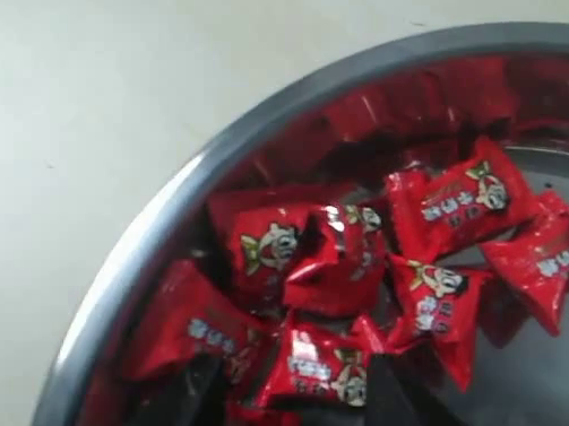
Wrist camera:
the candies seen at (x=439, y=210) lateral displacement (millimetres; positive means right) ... 39
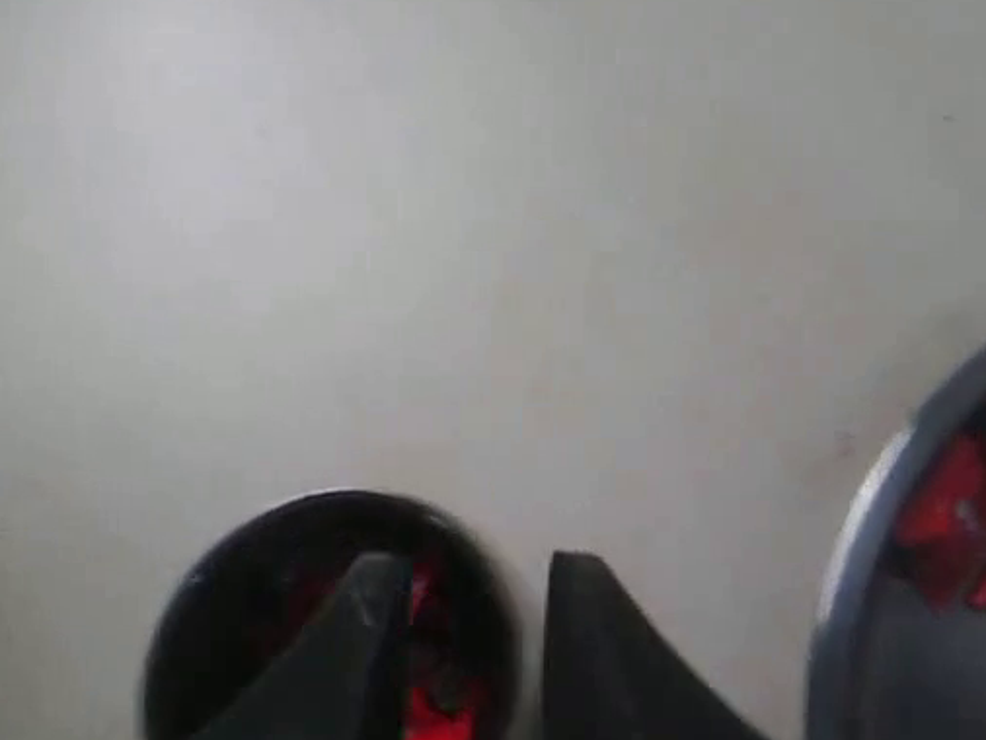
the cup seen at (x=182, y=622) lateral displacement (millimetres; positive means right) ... -53
